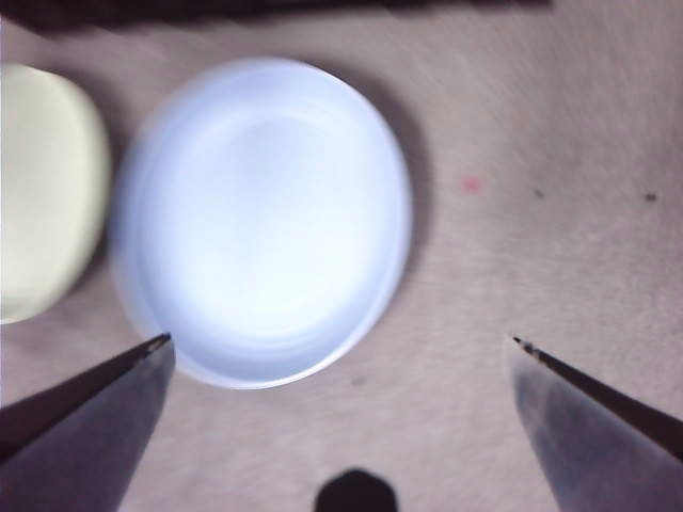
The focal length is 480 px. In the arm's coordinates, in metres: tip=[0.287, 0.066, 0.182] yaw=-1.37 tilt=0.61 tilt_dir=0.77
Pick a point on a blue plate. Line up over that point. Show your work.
Blue plate: pixel (261, 219)
Spot straight below the gripper: (449, 343)
Offset right in the picture ≈ -0.123 m
Offset up in the picture ≈ 0.079 m
Picture right, in the arm's axes = (cos(yaw), sin(yaw)) = (cos(-1.37), sin(-1.37)) = (0.199, -0.980)
Picture up, in the arm's axes = (-sin(yaw), cos(yaw)) = (0.980, 0.199)
Move = offset right × picture right + offset up × picture up = -0.123 × (0.199, -0.980) + 0.079 × (0.980, 0.199) = (0.053, 0.136) m
Target = tip + move = (0.287, 0.066) + (0.053, 0.136) = (0.340, 0.202) m
Length of the move = √(0.053² + 0.136²) = 0.146 m
Lined up already (within 0.02 m)? 0.146 ≥ 0.02, so no
